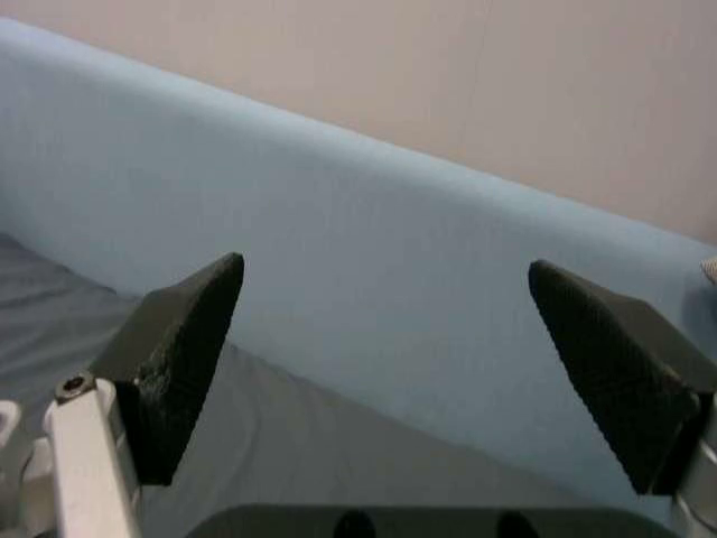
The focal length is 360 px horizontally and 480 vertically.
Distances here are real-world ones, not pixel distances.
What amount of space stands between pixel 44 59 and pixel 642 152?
0.953 m

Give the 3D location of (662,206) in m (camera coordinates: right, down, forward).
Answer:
(0.583, -0.091, 0.680)

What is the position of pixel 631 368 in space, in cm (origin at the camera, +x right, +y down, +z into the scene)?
(6.5, 1.7, 8.5)

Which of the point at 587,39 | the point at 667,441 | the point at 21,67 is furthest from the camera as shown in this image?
the point at 587,39

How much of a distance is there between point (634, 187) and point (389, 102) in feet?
1.599

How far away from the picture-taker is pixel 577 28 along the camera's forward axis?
0.642 metres

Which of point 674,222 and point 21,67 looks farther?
point 674,222

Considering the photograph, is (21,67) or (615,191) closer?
(21,67)

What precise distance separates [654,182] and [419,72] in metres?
0.470

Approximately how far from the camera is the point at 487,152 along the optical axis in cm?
72.7

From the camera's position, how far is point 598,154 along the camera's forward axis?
68.4 cm

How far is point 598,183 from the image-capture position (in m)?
0.697

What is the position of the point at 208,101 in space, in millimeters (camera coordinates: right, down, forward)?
(-191, -167, 474)

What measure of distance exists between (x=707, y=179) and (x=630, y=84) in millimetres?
192

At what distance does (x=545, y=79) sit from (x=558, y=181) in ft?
0.485

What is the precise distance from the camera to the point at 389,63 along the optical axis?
73.1cm

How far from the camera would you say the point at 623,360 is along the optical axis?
0.284ft

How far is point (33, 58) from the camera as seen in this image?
0.458 m

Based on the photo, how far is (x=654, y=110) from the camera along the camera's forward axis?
0.647 m

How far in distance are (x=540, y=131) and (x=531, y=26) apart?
144 mm

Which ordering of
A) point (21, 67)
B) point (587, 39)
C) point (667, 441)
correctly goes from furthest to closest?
1. point (587, 39)
2. point (21, 67)
3. point (667, 441)

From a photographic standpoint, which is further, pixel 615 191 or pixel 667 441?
pixel 615 191

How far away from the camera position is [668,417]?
0.076 metres
